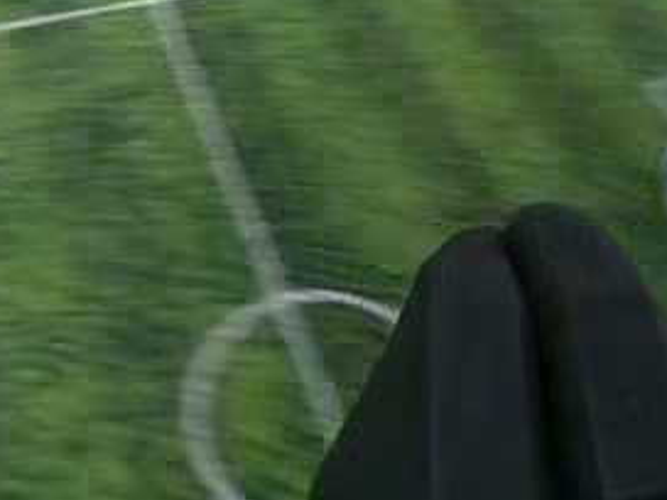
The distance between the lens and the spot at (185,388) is 5.2 in.
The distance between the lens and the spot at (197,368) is 5.2 in.
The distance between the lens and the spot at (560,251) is 3.2 in.
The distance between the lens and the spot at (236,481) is 4.8 in.
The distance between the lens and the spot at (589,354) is 2.7 in.
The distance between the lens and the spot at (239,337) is 5.4 in.
